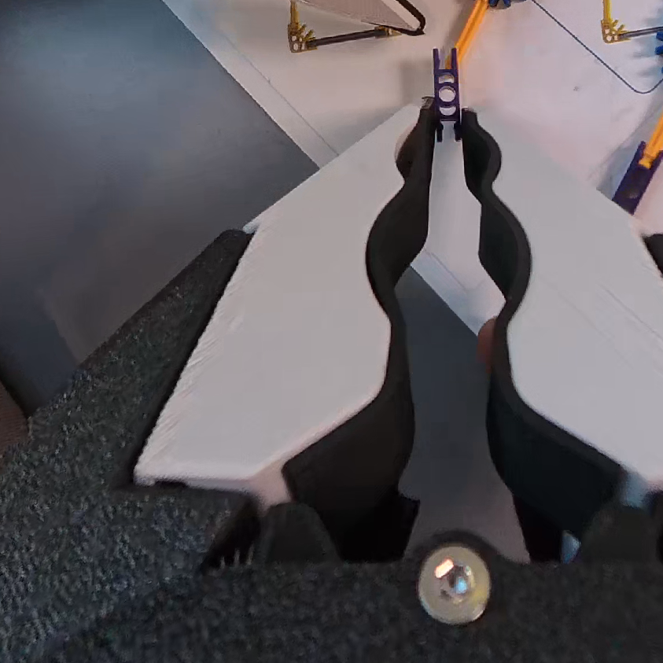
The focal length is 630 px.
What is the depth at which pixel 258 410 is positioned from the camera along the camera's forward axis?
0.077 meters

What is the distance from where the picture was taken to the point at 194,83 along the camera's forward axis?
17.5 cm

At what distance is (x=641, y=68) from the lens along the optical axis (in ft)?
0.418

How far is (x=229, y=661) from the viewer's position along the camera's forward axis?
5.7cm

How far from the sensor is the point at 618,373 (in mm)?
73

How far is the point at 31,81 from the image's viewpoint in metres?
0.196

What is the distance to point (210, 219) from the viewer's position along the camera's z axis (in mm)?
179
